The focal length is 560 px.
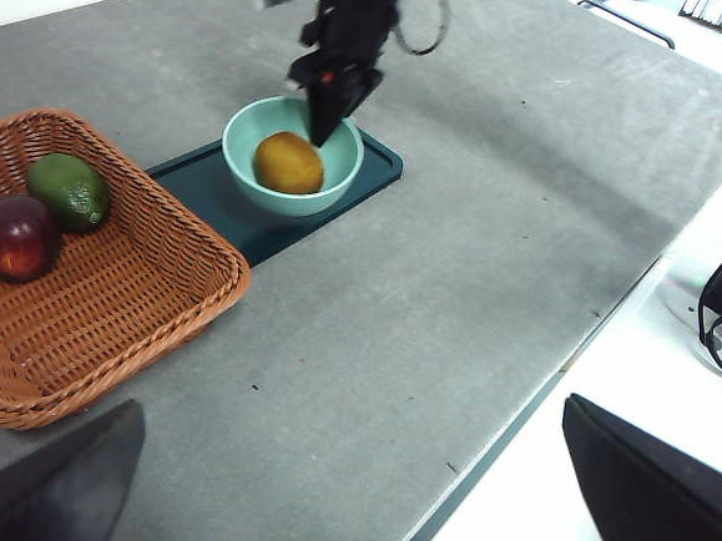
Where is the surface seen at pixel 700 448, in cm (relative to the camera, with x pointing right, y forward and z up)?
(26.9, 45.1, -14.1)

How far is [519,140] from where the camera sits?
0.72 m

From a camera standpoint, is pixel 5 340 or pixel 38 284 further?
pixel 38 284

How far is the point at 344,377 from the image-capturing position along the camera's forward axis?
45.2cm

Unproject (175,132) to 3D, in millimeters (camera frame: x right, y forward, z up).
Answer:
(-207, 631, 153)

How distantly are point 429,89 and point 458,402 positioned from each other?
1.552 feet

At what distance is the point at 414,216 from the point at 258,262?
17.4cm

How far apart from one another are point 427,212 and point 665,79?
54.4cm

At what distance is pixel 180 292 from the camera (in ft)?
1.55

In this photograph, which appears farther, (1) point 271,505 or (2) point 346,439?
(2) point 346,439

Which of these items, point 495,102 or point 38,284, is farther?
point 495,102

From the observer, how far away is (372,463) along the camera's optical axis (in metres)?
0.41

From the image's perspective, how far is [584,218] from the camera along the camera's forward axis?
0.63 meters

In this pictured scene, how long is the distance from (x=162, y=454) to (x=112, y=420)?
31.2 centimetres

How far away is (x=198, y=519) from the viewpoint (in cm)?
36.7

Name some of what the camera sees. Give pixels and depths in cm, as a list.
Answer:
- golden oval fruit (287, 162): 53.2 cm
- mottled grey tabletop (447, 289): 52.9 cm

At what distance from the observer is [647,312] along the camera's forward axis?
1.789 feet

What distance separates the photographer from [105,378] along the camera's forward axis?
1.179ft
